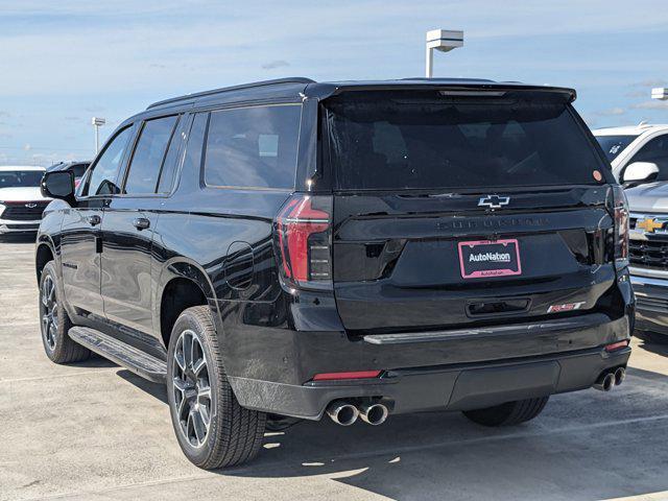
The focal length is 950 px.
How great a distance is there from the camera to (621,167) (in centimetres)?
961

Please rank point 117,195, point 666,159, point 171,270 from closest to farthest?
point 171,270 < point 117,195 < point 666,159

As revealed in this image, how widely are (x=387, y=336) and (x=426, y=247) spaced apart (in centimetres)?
42

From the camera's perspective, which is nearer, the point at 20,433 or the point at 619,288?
the point at 619,288

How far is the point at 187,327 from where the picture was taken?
192 inches

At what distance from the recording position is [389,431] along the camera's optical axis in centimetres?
558

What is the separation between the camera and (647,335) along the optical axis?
8.34 metres

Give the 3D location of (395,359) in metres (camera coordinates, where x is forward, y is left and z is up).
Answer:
(4.04, -0.26, -0.46)

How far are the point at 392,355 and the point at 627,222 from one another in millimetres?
1550

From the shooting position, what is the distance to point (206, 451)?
15.6 feet

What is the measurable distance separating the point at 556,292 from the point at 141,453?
2428 mm

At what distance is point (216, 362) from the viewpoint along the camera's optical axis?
460 cm

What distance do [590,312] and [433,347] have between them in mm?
891

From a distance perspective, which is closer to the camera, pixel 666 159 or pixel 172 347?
pixel 172 347

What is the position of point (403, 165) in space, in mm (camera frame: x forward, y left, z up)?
(4219, -309, 378)

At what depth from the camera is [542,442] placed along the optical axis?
539 cm

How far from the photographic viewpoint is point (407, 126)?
14.0 ft

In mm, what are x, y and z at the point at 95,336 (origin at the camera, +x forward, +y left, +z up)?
(6531, 1641, -593)

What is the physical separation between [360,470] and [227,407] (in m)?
0.82

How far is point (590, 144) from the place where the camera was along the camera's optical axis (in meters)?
4.73

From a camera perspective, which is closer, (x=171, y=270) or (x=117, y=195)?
(x=171, y=270)

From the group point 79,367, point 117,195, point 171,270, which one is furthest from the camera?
point 79,367

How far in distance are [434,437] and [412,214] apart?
185cm
